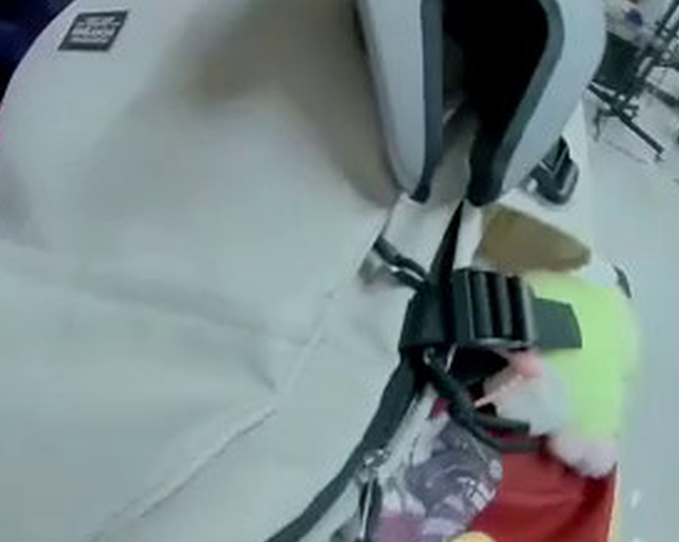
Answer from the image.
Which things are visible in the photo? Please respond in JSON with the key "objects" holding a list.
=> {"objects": ["light grey bag", "gripper jaws", "black strap buckles", "zipper", "fluffy lime-green item", "red item", "small dark label", "black stand or furniture legs in the background"]}
Is point column 540, row 486 nearer to the point the photo was taken from than the black buckle seen at column 506, row 312? Return JSON.
=> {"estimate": false}
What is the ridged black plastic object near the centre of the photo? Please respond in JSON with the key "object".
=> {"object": "strap buckle"}
How far is point column 394, row 31 from where the picture was taken, in m? Return JSON.
=> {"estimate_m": 0.131}
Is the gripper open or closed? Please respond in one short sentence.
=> The gripper is partly open, with a visible gap between its jaws.
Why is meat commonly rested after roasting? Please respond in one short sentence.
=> Resting helps the meat retain its juices when it is carved.
Point column 623, row 361 vs point column 486, row 175: how much deeper into the scene is the first, in m? Return JSON.
=> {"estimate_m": 0.035}
